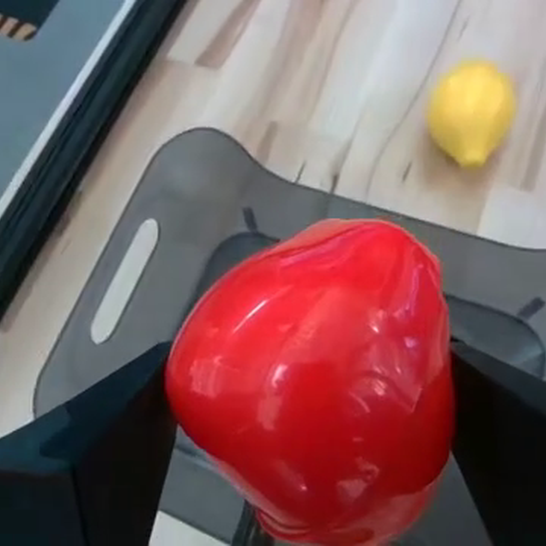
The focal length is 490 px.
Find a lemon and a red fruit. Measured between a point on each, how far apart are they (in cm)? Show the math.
Lemon: pixel (472, 106), depth ≈ 23.9 cm
Red fruit: pixel (310, 389), depth ≈ 7.2 cm
Offset in the image plane ≈ 13.9 cm
Depth offset = 23.9 - 7.2 = 16.7 cm
Straight-line distance = √(offset in the image plane² + depth offset²) = √(13.9² + 16.7²) = 21.7 cm
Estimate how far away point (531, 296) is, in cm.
22.0
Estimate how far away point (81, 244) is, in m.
0.289
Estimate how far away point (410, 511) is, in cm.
7.8
